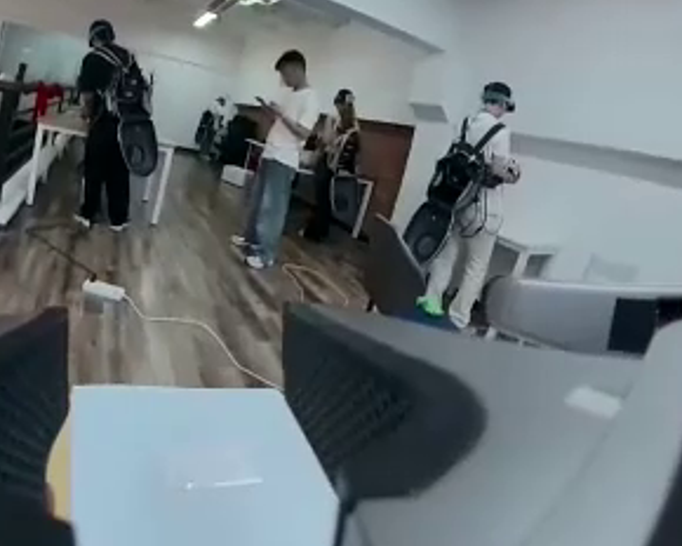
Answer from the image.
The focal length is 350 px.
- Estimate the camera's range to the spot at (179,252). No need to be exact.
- Approximately 2.6 meters.
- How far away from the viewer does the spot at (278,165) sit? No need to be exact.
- Roughly 2.7 meters from the viewpoint.
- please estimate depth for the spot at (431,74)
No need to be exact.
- It's 3.4 meters away.
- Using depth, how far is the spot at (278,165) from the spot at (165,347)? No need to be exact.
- Approximately 1.7 meters.
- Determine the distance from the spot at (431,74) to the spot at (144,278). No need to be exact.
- Around 3.3 meters, point to point.
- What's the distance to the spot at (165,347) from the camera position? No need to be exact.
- 1.6 meters or so.
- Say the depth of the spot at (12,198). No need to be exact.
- 1.9 meters or so.
